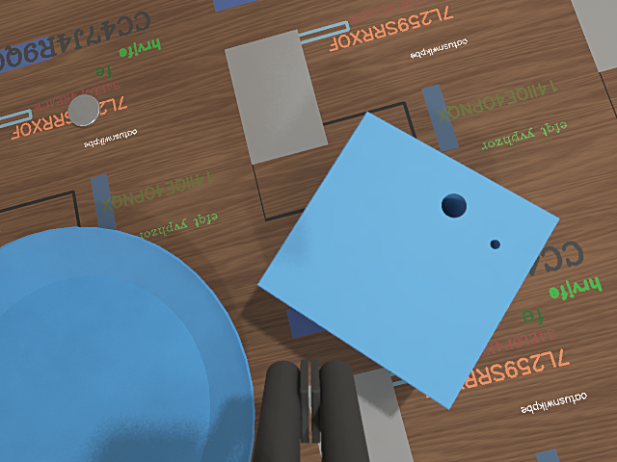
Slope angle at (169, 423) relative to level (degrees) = 0
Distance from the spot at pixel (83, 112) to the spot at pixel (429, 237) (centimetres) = 23.1
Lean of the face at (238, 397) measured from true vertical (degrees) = 64
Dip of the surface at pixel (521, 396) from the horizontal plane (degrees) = 0
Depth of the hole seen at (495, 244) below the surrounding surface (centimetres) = 0.5
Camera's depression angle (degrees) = 82
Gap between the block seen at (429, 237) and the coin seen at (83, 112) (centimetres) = 15.7
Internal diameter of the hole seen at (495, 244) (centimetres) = 0.4
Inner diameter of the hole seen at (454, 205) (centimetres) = 1.2
